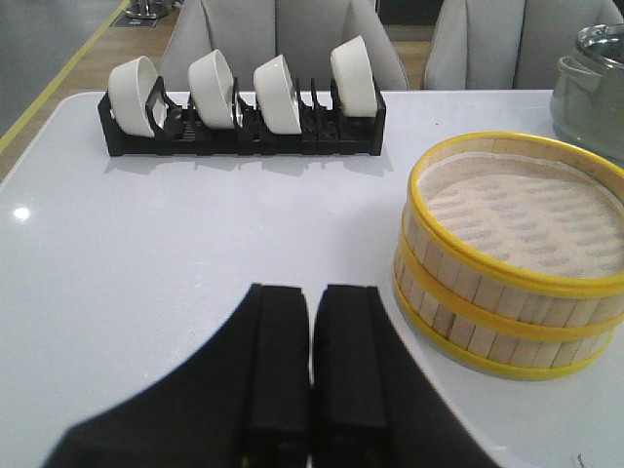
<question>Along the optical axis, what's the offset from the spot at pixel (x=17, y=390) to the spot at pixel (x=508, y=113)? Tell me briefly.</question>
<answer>About 44.6cm.</answer>
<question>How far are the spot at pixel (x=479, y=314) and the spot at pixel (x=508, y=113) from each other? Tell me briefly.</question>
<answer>Best guess: 56.1cm.</answer>
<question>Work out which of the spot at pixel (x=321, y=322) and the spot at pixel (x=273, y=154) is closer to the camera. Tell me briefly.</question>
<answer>The spot at pixel (x=321, y=322) is nearer.</answer>
